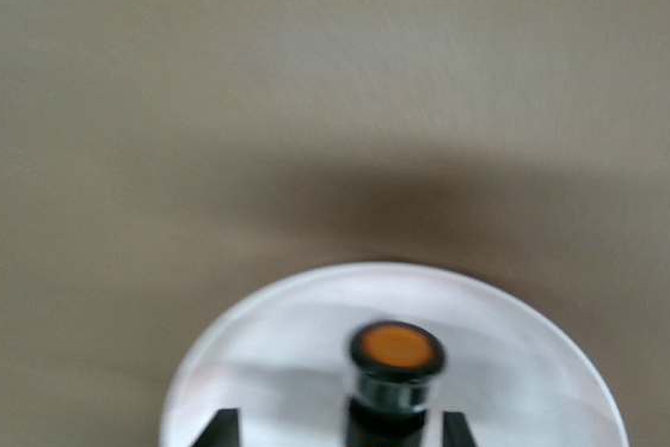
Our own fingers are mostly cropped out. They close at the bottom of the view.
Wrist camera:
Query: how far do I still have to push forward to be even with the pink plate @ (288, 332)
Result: 16 millimeters.
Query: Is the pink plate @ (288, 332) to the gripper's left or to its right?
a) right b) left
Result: b
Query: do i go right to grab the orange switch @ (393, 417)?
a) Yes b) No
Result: a
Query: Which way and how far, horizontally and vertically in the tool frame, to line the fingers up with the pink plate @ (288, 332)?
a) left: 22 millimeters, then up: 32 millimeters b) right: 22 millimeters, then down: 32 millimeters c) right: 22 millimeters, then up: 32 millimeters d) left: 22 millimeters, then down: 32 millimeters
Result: a
